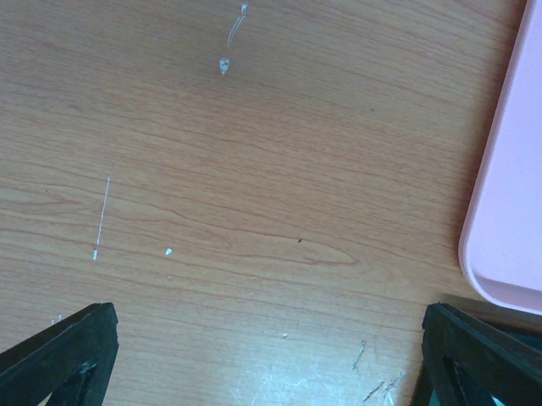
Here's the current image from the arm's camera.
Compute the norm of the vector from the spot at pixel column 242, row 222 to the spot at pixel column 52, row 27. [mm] about 143 mm
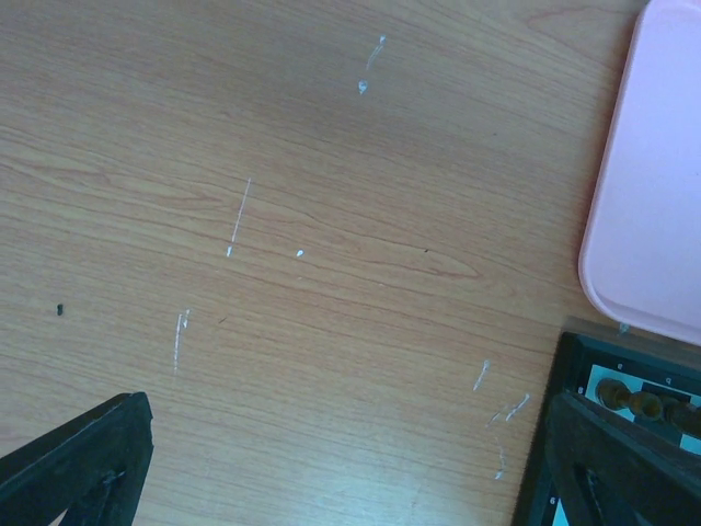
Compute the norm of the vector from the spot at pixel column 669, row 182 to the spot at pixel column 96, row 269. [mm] about 350 mm
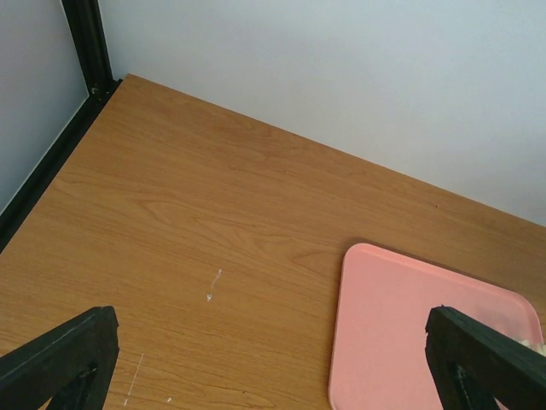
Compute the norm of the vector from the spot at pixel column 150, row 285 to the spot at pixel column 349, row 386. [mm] about 251 mm
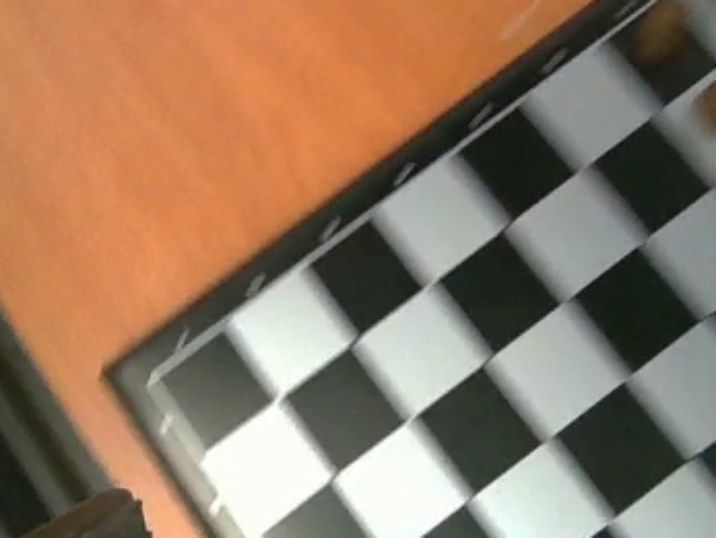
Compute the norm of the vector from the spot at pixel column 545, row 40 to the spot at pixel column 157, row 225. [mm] about 156 mm
